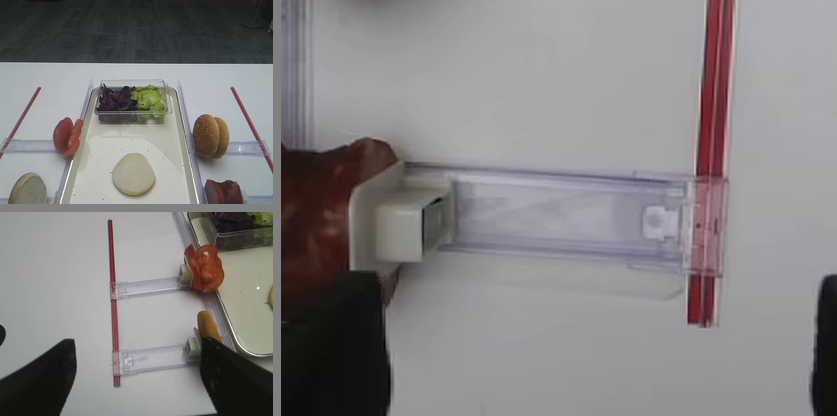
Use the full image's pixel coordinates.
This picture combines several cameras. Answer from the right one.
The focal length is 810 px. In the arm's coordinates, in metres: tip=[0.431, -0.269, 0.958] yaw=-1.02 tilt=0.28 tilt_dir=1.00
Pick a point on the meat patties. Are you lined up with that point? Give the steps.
Meat patties: at (293, 230)
Going straight down, the gripper lands at: (661, 137)
Offset right in the image ~ -0.117 m
Offset up in the image ~ -0.024 m
Image right, in the arm's axes = (cos(yaw), sin(yaw)) = (cos(-1.02), sin(-1.02)) = (0.523, -0.852)
Image up, in the arm's axes = (-sin(yaw), cos(yaw)) = (0.852, 0.523)
Move = offset right * image right + offset up * image up = -0.117 * (0.523, -0.852) + (-0.024) * (0.852, 0.523) = (-0.082, 0.087) m
Goal = tip + move = (0.431, -0.269) + (-0.082, 0.087) = (0.349, -0.182) m
Length of the move = sqrt((-0.082)**2 + 0.087**2) = 0.120 m
Lined up (within 0.02 m)? 0.120 >= 0.02, so no
